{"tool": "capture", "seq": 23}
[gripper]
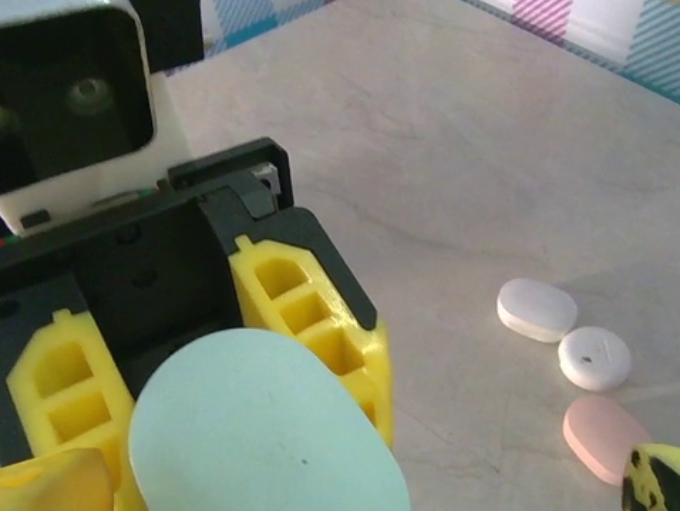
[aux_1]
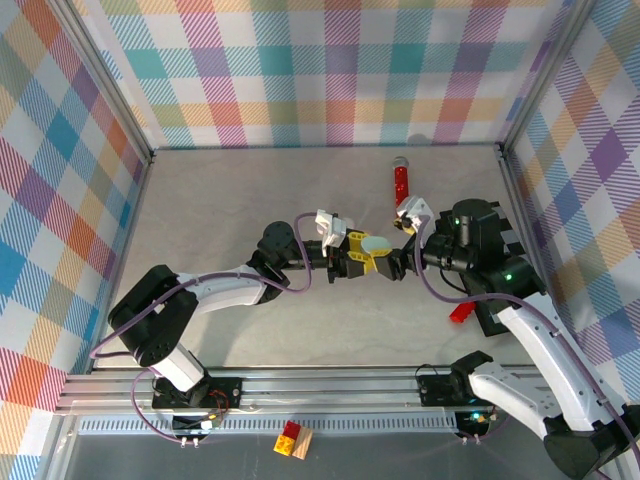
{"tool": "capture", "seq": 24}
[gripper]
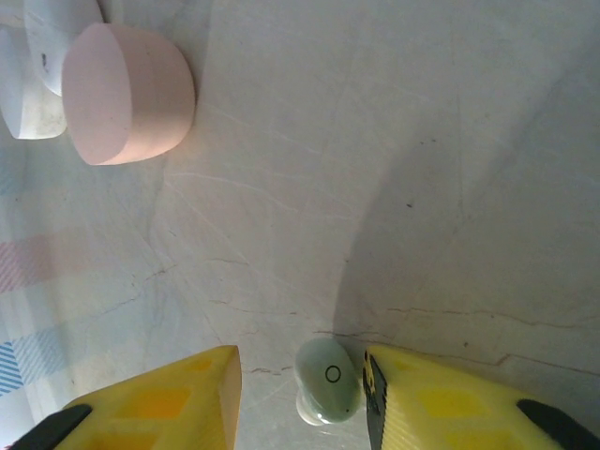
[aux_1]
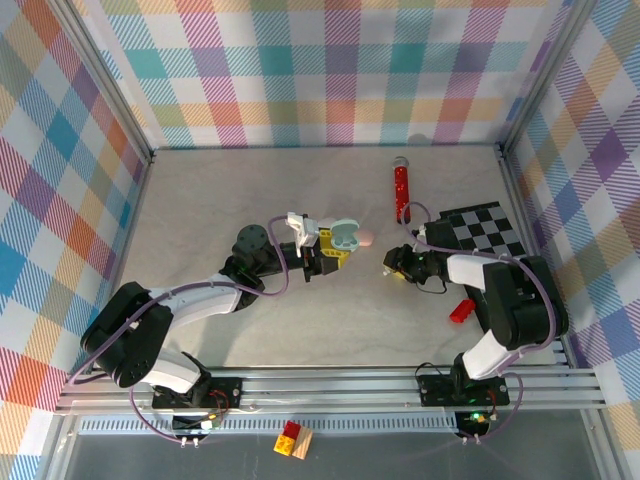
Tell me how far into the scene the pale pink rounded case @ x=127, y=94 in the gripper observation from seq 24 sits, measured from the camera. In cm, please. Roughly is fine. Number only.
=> 10
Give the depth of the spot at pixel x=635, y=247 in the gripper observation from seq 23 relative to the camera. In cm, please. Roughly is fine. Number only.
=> 47
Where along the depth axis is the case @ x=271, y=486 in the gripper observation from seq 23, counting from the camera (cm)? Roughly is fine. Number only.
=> 9
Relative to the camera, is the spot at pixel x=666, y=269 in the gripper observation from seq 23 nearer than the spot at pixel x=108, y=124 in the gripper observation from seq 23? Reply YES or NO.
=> NO
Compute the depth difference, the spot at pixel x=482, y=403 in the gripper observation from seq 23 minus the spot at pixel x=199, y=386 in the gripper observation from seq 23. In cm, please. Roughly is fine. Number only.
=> 30
